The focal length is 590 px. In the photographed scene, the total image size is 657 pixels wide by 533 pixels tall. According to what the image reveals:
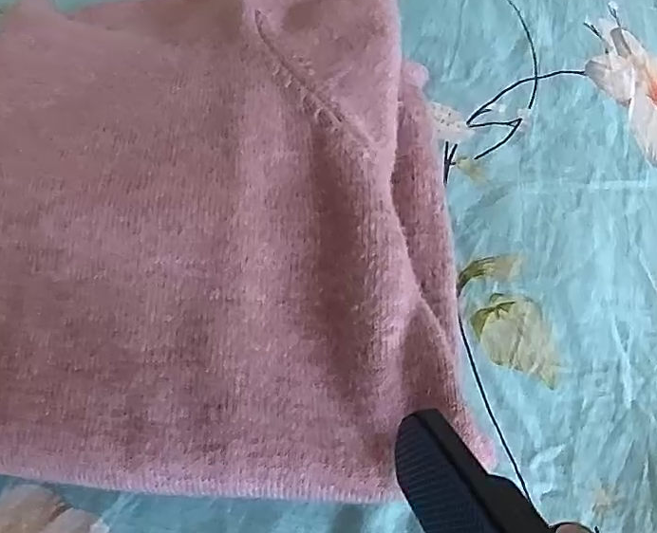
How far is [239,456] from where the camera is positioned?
151 mm

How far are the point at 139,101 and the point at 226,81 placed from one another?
3.7 cm

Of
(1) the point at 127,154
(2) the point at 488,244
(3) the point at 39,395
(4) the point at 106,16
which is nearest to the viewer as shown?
(3) the point at 39,395

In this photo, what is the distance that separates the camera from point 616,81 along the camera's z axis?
32.2 cm

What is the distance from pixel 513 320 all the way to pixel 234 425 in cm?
12.6

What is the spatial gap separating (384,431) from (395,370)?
0.057 ft

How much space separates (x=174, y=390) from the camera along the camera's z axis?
15.9 centimetres

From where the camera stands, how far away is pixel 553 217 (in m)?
0.26

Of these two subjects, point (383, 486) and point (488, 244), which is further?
point (488, 244)

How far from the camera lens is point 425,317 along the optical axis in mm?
173

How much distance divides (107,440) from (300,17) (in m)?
0.20

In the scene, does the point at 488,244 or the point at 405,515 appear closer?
the point at 405,515

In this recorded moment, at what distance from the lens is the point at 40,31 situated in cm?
27.3

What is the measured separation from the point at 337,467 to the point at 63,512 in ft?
0.29

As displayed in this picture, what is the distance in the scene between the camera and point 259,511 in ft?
0.56

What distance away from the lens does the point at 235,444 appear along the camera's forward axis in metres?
0.15

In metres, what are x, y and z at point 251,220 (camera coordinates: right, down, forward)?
(-0.025, -0.015, 0.188)

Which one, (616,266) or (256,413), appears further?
(616,266)

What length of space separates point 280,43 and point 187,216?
0.10 m

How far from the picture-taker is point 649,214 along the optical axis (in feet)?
0.90

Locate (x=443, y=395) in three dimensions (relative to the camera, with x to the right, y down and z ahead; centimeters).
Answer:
(3.3, 3.5, 15.8)

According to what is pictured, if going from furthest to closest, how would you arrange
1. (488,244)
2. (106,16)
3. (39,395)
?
(106,16) → (488,244) → (39,395)

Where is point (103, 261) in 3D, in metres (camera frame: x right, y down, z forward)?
(-0.071, -0.002, 0.176)
